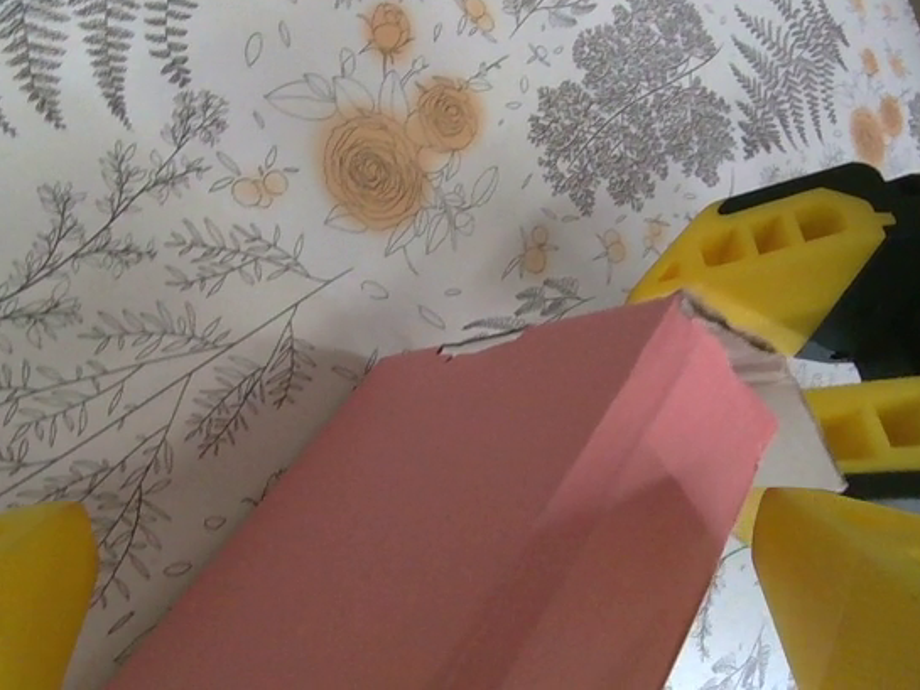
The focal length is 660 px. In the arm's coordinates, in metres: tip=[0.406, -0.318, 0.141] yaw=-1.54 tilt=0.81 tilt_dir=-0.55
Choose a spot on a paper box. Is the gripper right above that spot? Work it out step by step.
Paper box: at (508, 517)
Spot straight below the gripper: (216, 472)
Error right in the image ≈ 0.012 m
Error up in the image ≈ 0.002 m
Image right, in the arm's axes = (cos(yaw), sin(yaw)) = (cos(-1.54), sin(-1.54)) = (0.031, -1.000)
Image up, in the arm's axes = (-sin(yaw), cos(yaw)) = (1.000, 0.031)
Move = error right * image right + error up * image up = 0.012 * (0.031, -1.000) + 0.002 * (1.000, 0.031) = (0.002, -0.012) m
New position = tip + move = (0.406, -0.318) + (0.002, -0.012) = (0.408, -0.330) m
Distance to move = sqrt(0.002^2 + (-0.012)^2) = 0.012 m
Lined up (within 0.02 m)? 0.012 < 0.02, so yes
